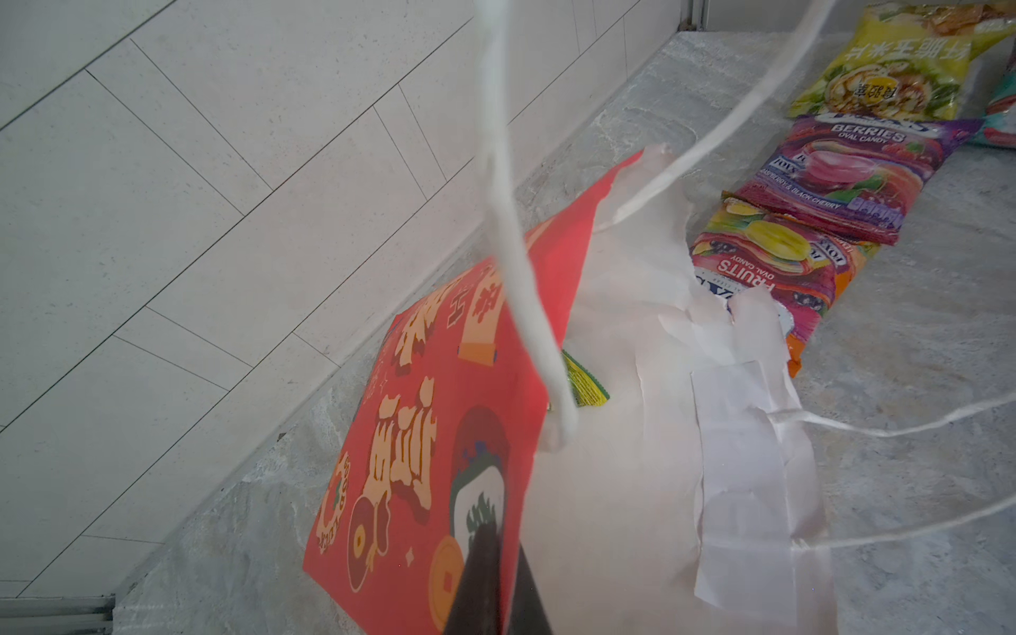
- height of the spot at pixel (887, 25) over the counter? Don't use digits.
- five centimetres
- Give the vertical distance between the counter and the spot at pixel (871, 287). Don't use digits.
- zero centimetres
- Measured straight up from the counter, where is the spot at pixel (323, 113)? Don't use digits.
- twenty-two centimetres
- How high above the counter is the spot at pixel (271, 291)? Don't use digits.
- twelve centimetres
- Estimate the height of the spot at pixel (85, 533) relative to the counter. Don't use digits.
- seven centimetres
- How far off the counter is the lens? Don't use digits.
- thirty-three centimetres
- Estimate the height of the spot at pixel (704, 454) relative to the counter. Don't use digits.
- two centimetres
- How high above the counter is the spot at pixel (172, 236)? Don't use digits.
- twenty-two centimetres
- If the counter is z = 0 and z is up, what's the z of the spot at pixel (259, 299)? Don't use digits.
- twelve centimetres
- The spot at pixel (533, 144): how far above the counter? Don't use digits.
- two centimetres
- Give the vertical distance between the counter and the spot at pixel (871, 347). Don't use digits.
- zero centimetres
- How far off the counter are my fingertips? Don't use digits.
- twenty-three centimetres
